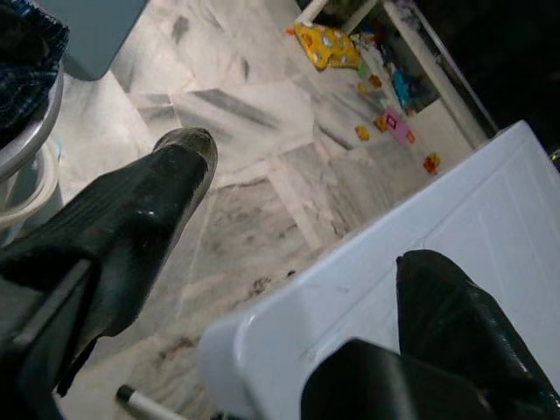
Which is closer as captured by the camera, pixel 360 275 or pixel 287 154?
pixel 360 275

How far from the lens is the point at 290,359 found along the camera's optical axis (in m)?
0.157

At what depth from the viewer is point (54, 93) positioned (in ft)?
1.023

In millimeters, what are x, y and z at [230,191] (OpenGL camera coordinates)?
(-145, 51, -1077)

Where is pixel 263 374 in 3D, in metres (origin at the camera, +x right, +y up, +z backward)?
(-0.006, -0.069, -0.147)

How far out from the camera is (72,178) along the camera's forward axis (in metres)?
0.823

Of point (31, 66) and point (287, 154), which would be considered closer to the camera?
point (31, 66)

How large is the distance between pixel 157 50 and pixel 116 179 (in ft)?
3.938

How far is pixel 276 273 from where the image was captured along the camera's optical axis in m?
1.064

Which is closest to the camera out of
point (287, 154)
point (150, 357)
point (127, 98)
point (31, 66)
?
point (31, 66)

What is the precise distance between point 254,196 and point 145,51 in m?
0.553

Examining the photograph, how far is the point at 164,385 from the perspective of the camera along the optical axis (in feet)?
2.589

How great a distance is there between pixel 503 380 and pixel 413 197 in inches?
9.06

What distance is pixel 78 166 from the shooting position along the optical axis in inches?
33.06

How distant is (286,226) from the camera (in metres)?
1.155

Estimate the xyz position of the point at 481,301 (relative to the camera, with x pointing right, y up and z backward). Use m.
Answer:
(0.042, -0.019, -0.073)

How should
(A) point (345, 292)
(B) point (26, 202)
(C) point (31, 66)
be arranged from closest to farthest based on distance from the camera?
1. (A) point (345, 292)
2. (C) point (31, 66)
3. (B) point (26, 202)

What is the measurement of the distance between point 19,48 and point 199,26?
3.660 ft

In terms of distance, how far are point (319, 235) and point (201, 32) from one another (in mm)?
830

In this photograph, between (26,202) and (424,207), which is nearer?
(424,207)

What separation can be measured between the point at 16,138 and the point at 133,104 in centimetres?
77.1

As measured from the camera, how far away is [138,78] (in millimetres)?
1027

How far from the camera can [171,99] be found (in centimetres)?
106.8
